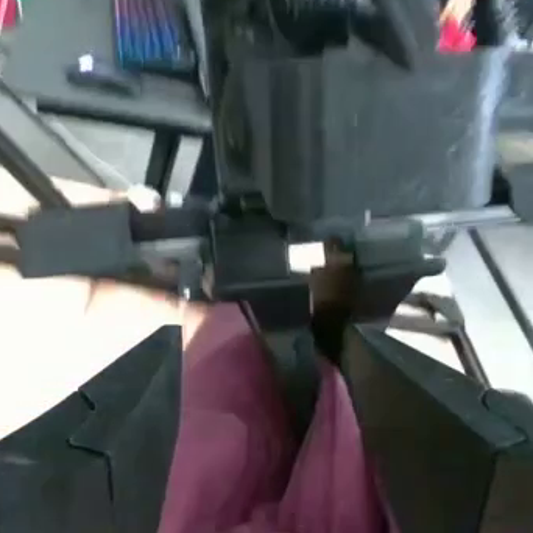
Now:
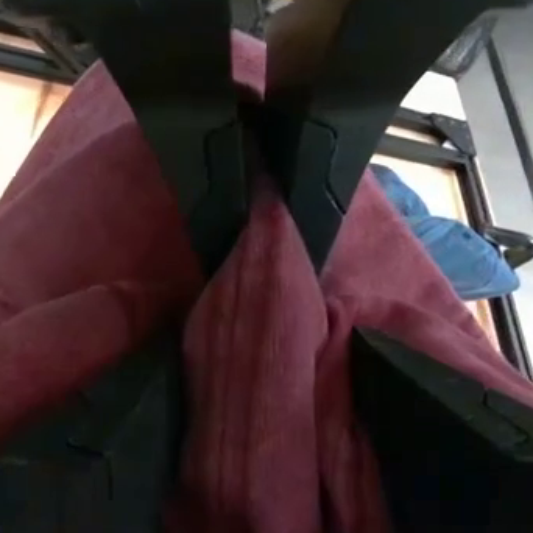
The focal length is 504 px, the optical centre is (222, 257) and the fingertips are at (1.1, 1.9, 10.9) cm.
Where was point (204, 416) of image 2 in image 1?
[298, 485]
